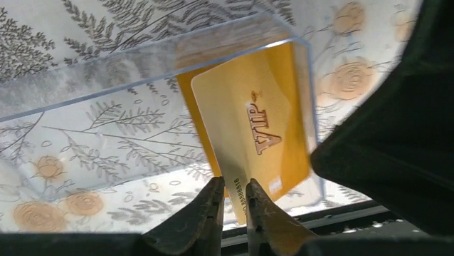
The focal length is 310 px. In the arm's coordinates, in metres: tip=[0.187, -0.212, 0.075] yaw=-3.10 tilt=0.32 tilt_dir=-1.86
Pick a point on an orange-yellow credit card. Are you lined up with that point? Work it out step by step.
Orange-yellow credit card: pixel (242, 98)
Going straight down, the gripper lands at: (233, 177)
Error right in the picture ≈ 0.006 m
Error up in the picture ≈ 0.038 m
Picture right, in the arm's axes = (cos(yaw), sin(yaw)) = (cos(-3.10), sin(-3.10)) = (-0.999, -0.042)
Picture up, in the arm's axes = (-sin(yaw), cos(yaw)) = (0.042, -0.999)
Move = error right * picture right + error up * picture up = 0.006 * (-0.999, -0.042) + 0.038 * (0.042, -0.999) = (-0.004, -0.038) m
Target = tip + move = (0.187, -0.212) + (-0.004, -0.038) = (0.183, -0.250) m
Distance to move = sqrt((-0.004)^2 + (-0.038)^2) = 0.038 m
Lined up (within 0.02 m)? 0.038 >= 0.02, so no
